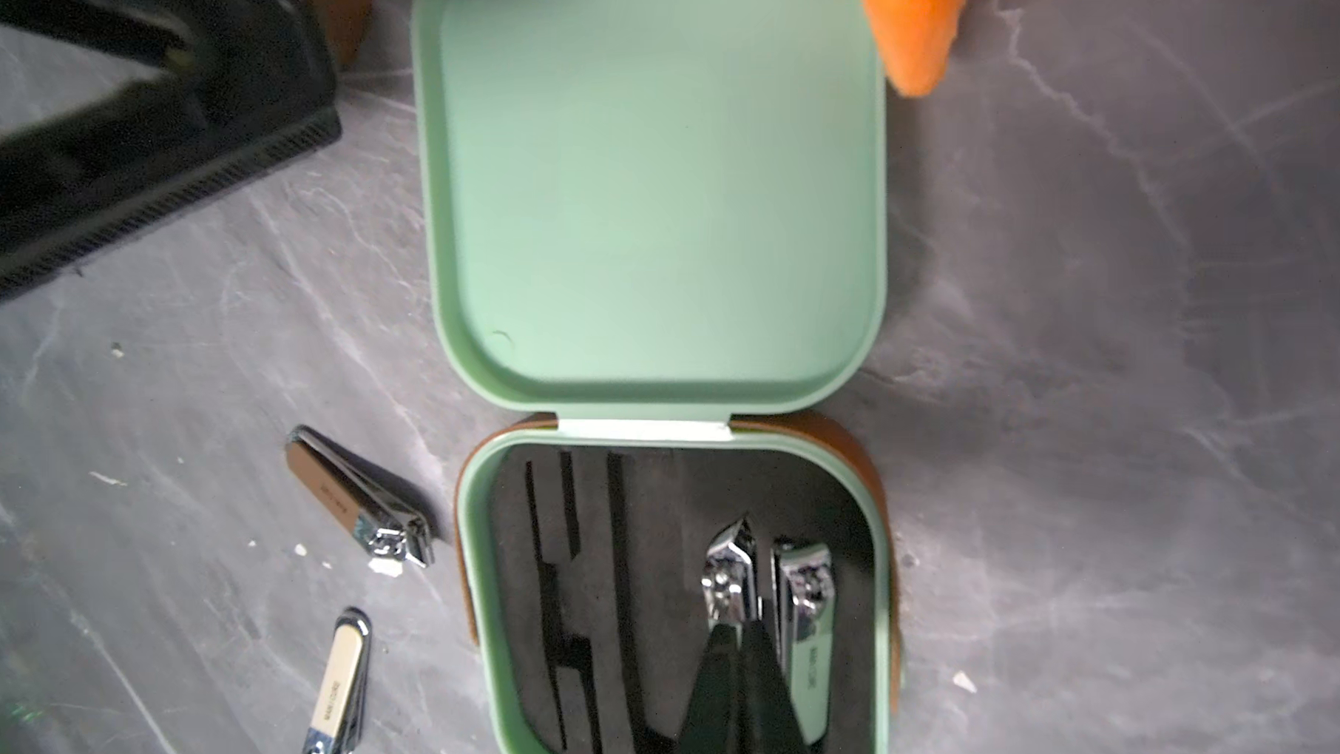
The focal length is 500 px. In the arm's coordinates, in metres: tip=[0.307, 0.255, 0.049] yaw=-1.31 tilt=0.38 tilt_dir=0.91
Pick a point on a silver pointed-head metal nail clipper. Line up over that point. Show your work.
Silver pointed-head metal nail clipper: at (729, 579)
Spot straight below the gripper: (741, 578)
Error right in the picture ≈ -0.003 m
Error up in the picture ≈ 0.000 m
Picture right, in the arm's axes = (cos(yaw), sin(yaw)) = (cos(-1.31), sin(-1.31)) = (0.258, -0.966)
Picture up, in the arm's axes = (-sin(yaw), cos(yaw)) = (0.966, 0.258)
Move = error right · picture right + error up · picture up = -0.003 · (0.258, -0.966) + 0.000 · (0.966, 0.258) = (-0.001, 0.003) m
Goal = tip + move = (0.307, 0.255) + (-0.001, 0.003) = (0.306, 0.258) m
Distance to move = √((-0.001)² + 0.003²) = 0.003 m
Already lined up (within 0.02 m)? 0.003 < 0.02, so yes
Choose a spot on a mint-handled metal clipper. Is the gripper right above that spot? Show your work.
Mint-handled metal clipper: at (809, 625)
Spot straight below the gripper: (741, 578)
Error right in the picture ≈ 0.016 m
Error up in the picture ≈ -0.009 m
Picture right, in the arm's axes = (cos(yaw), sin(yaw)) = (cos(-1.31), sin(-1.31)) = (0.258, -0.966)
Picture up, in the arm's axes = (-sin(yaw), cos(yaw)) = (0.966, 0.258)
Move = error right · picture right + error up · picture up = 0.016 · (0.258, -0.966) + (-0.009) · (0.966, 0.258) = (-0.005, -0.018) m
Goal = tip + move = (0.307, 0.255) + (-0.005, -0.018) = (0.302, 0.237) m
Distance to move = √((-0.005)² + (-0.018)²) = 0.019 m
Lined up (within 0.02 m)? 0.019 < 0.02, so yes
